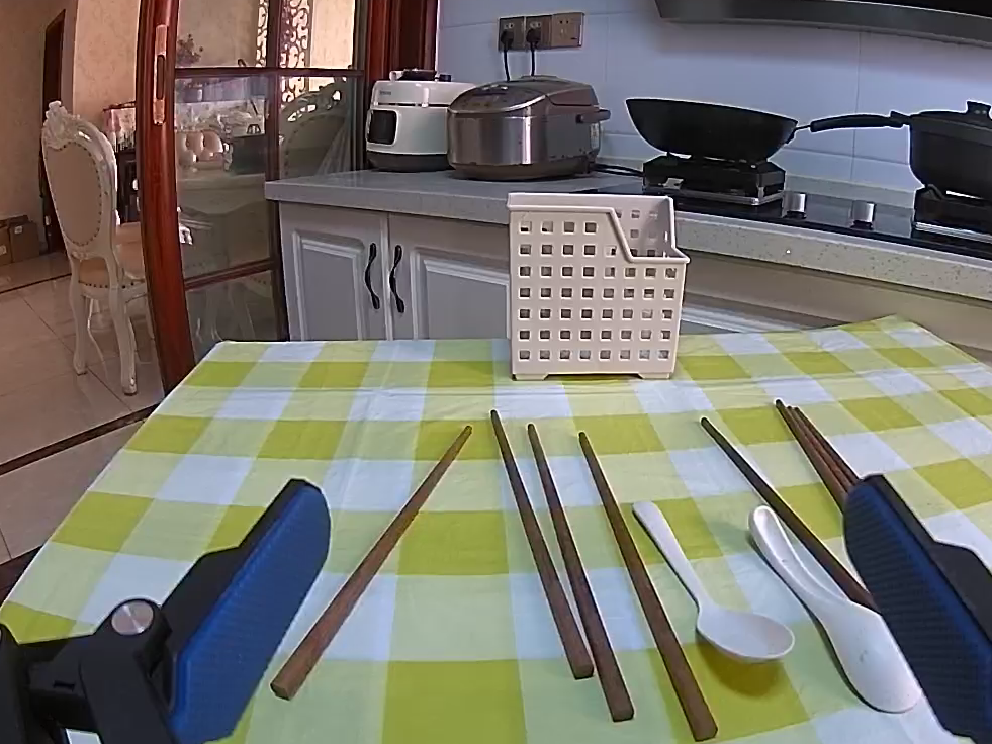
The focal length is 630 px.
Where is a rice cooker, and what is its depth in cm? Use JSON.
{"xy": [407, 126], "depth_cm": 137.9}
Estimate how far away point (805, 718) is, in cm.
20.5
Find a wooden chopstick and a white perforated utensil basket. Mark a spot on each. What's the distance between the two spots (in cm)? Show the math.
Wooden chopstick: pixel (682, 678), depth: about 22.7 cm
White perforated utensil basket: pixel (598, 268), depth: about 50.1 cm
Difference in the image plane: about 19.1 cm
Depth difference = 50.1 - 22.7 = 27.4 cm
Total distance = sqrt(difference in the image plane^2 + depth difference^2) = sqrt(19.1^2 + 27.4^2) = 33.4 cm
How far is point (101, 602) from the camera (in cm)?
22.0
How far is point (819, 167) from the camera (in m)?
1.268
